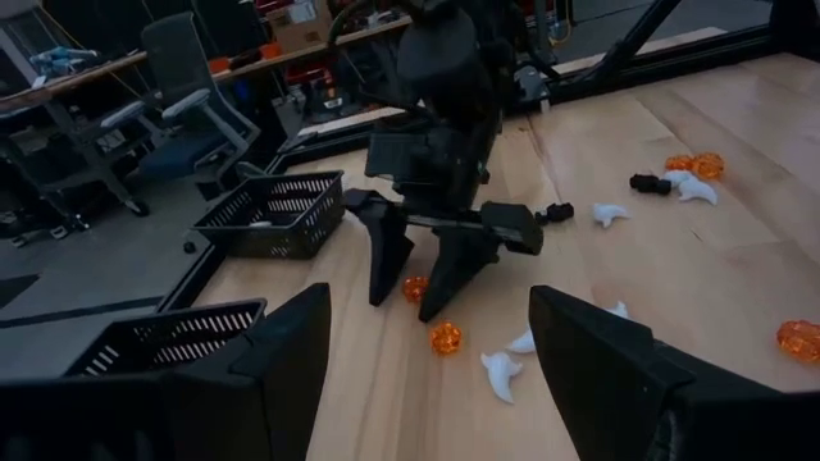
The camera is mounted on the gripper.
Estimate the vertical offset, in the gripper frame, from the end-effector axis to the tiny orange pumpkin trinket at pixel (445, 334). 11.5 cm down
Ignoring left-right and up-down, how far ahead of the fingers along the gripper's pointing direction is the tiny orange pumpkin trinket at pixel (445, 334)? around 16.1 cm
